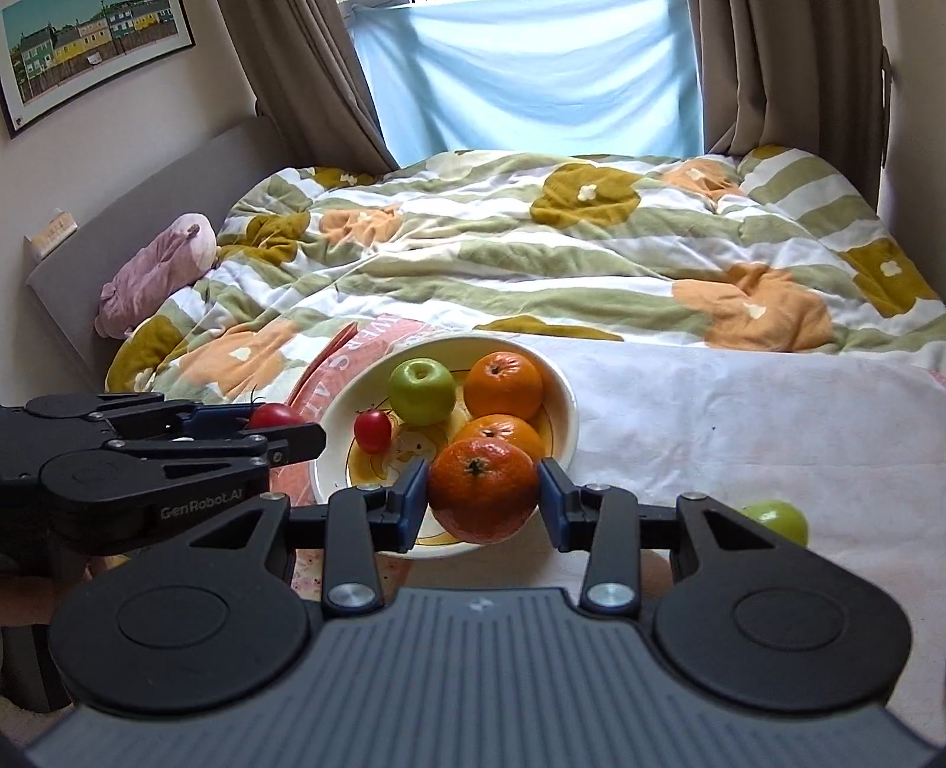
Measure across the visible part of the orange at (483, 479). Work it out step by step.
Real size ≈ 3.1 cm
Opposite edges: (483, 437), (483, 544)
Size in the image = 544 - 437 = 107 px
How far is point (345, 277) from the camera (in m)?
0.958
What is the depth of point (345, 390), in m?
0.360
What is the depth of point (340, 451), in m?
0.337
